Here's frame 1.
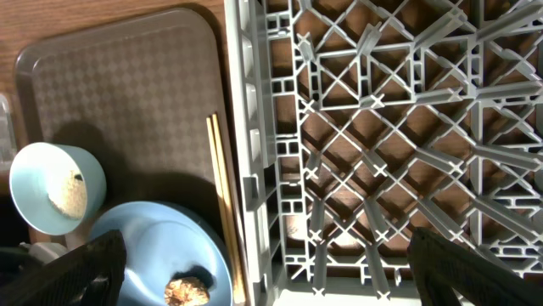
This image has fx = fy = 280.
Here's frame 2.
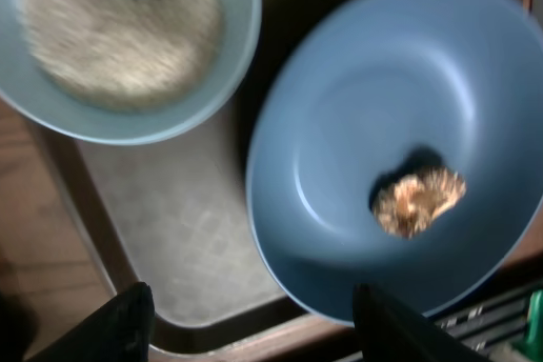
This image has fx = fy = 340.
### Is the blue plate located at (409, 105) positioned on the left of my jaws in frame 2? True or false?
False.

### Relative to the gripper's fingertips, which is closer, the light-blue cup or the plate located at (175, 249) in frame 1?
The plate.

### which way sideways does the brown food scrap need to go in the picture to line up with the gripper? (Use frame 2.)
Left.

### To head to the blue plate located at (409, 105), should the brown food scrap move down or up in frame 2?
Up.

